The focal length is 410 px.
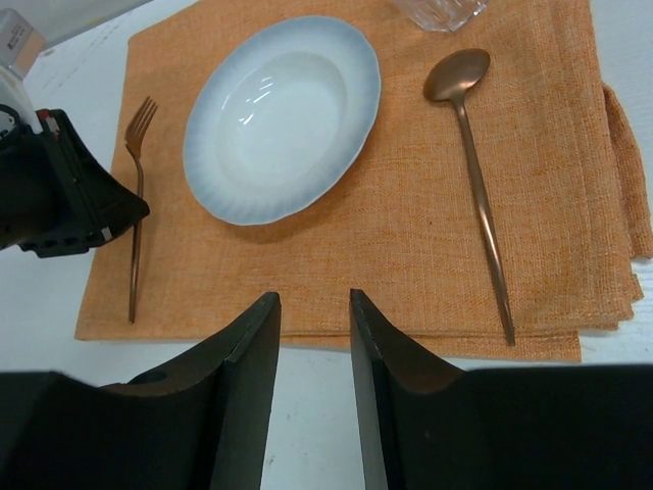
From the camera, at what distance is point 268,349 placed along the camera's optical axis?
0.118 metres

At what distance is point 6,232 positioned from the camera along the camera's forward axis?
0.795ft

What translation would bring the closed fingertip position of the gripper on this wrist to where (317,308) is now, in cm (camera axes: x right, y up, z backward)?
(-0.2, -2.2, -12.7)

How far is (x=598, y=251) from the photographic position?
0.210 m

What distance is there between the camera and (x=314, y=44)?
32.3cm

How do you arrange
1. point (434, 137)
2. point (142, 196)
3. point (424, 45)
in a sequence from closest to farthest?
point (434, 137) < point (424, 45) < point (142, 196)

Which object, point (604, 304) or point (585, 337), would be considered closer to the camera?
point (604, 304)

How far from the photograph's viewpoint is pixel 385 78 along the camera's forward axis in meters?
0.315

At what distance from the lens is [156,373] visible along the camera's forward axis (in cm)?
7.7

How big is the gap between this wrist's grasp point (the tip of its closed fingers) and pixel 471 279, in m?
0.134

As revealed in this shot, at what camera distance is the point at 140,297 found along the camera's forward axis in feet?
1.215

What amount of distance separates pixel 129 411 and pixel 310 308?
0.776 feet

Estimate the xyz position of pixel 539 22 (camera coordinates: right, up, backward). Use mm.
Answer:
(133, 142, -252)

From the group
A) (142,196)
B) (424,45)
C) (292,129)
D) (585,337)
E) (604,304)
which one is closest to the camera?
(604,304)

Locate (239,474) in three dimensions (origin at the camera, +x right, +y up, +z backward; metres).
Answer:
(-0.018, -0.046, -0.082)

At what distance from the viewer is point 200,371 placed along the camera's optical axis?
7.8cm

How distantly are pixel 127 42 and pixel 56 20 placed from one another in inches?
9.37

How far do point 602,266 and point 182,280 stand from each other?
0.309 meters

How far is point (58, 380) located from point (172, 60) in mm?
487

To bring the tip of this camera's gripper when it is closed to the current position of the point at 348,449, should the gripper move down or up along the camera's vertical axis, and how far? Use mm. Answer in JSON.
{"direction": "down", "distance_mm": 114}

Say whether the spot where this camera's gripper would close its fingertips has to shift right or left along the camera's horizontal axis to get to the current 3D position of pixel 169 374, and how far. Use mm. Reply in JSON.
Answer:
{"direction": "left", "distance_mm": 25}

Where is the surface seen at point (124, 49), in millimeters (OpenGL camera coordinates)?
(-268, 262, -526)

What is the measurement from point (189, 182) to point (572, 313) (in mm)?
290

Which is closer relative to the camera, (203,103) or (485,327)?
(485,327)

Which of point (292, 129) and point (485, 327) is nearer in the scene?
point (485, 327)

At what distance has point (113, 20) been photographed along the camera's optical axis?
1.840ft

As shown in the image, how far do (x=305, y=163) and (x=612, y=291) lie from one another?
0.725 ft
